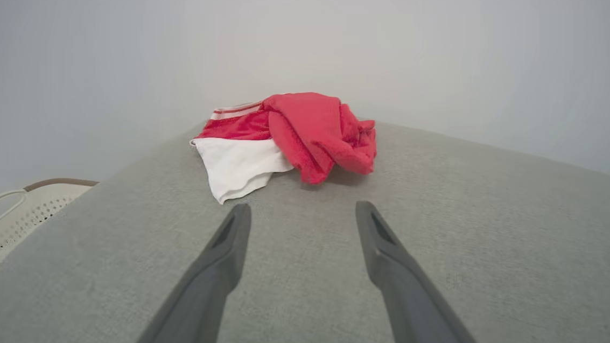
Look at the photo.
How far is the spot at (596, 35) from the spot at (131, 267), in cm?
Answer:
80.1 centimetres
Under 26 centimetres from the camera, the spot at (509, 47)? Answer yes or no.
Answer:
No
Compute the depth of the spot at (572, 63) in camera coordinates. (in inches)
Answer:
19.3 inches
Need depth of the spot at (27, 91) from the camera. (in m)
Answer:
0.571 metres
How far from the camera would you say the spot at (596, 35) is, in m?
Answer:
0.453 metres
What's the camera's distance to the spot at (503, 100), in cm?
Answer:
56.0 centimetres
